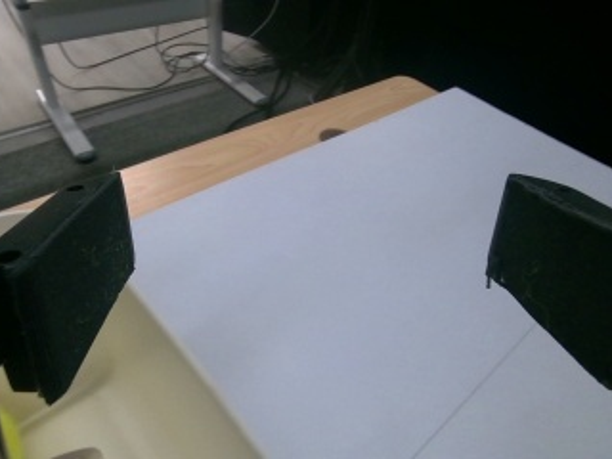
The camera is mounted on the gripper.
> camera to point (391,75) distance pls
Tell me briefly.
Looks like 160.9cm.
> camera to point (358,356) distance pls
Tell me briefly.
Looks like 31.9cm.
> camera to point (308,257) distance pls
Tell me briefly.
Looks like 38.3cm.
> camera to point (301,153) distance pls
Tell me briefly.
Looks like 49.7cm.
